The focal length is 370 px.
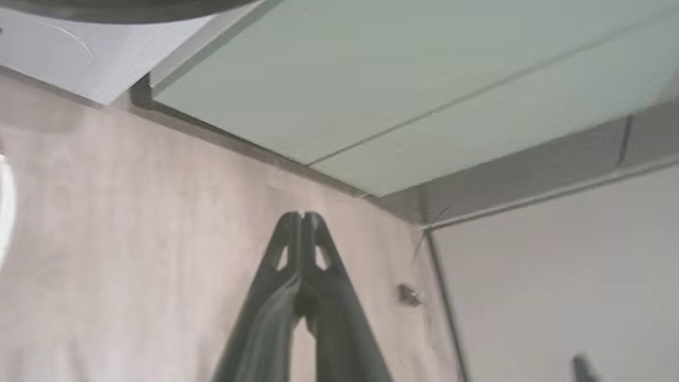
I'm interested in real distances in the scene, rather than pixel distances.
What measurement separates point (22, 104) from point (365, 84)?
48.3cm

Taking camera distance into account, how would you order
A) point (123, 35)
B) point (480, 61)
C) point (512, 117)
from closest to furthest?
1. point (123, 35)
2. point (480, 61)
3. point (512, 117)

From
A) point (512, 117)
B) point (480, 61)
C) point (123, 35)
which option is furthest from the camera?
point (512, 117)

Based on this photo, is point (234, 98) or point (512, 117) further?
point (512, 117)

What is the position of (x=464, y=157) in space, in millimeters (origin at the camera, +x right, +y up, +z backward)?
(299, 82, -900)

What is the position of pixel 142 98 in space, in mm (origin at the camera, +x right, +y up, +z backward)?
(-297, 140, -520)

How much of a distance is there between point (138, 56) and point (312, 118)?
293 millimetres

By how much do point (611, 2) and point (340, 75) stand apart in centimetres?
34.8

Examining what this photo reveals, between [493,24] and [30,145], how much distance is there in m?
0.626

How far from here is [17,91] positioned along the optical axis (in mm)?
446

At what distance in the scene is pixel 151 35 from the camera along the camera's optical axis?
1.329 ft

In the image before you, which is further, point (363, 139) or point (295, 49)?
point (363, 139)

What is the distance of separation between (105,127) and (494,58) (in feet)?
2.001

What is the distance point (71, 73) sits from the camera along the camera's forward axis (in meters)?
0.452

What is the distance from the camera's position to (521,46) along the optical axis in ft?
1.682

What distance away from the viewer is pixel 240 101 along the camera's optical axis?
0.562 metres

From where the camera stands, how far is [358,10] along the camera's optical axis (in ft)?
1.352

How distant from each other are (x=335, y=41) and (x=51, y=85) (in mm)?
413

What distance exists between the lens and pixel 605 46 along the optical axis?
0.537 meters

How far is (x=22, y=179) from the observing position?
43.2 cm

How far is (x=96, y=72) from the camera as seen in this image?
0.455 meters

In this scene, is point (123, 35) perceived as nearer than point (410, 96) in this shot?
Yes

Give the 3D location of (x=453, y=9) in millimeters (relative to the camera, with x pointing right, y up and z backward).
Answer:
(134, 214, -428)
